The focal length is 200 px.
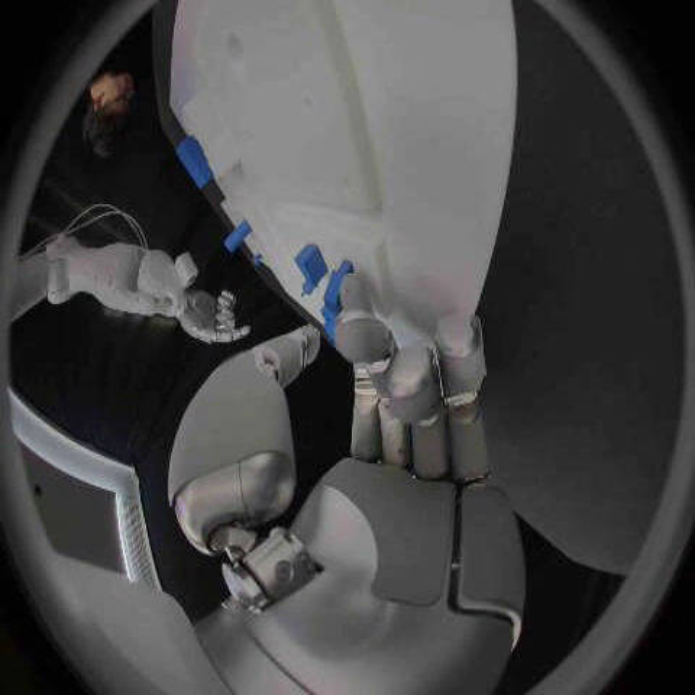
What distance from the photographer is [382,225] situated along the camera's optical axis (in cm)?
9.1

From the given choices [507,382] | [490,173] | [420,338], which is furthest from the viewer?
[420,338]

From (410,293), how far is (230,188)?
0.826ft

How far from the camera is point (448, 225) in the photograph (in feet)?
0.216

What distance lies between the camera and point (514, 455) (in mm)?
139

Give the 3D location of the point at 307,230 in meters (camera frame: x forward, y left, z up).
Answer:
(0.130, 0.029, 0.067)

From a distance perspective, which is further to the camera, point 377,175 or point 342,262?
point 342,262

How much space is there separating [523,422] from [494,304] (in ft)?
0.290

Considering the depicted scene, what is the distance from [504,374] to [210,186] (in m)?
0.504

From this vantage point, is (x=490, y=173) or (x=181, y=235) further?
(x=181, y=235)

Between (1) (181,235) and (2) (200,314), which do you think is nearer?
(2) (200,314)

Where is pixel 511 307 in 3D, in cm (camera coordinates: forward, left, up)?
(7.1, -7.3, 1.5)

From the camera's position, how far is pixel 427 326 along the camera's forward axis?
0.403 ft

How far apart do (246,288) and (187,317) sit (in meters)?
0.520

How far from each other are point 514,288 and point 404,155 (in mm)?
61

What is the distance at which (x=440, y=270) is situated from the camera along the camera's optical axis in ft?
0.277

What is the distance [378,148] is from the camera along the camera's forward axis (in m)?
0.062

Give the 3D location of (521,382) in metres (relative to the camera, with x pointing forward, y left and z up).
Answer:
(0.090, -0.103, -0.017)

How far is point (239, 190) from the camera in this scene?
182 mm

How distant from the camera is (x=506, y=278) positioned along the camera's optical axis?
0.213 feet

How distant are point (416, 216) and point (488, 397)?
119 mm

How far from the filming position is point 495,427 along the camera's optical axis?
0.462 ft

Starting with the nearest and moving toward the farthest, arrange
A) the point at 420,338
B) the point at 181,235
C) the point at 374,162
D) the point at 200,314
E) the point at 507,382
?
the point at 374,162
the point at 507,382
the point at 420,338
the point at 200,314
the point at 181,235
